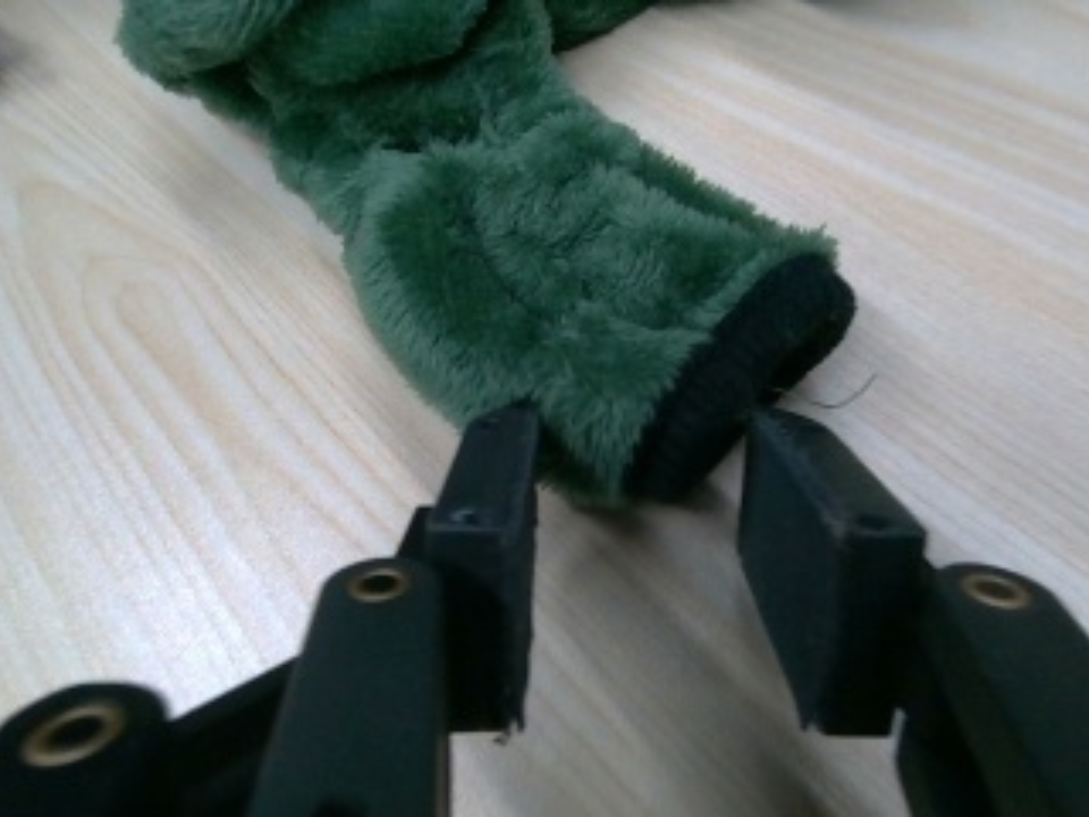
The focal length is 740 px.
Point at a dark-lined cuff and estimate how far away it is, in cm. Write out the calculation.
Pixel: (757, 348)
Endpoints: (624, 486), (836, 275)
Size in pixels = √((836 - 624)² + (486 - 275)²) = 299 px
True size ≈ 4.1 cm
Distance = focal length × true size / size in pixels = 740 × 4.1 / 299 = 10.1 cm
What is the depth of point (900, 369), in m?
0.125
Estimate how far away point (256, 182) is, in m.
0.169
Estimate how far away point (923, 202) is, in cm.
13.9
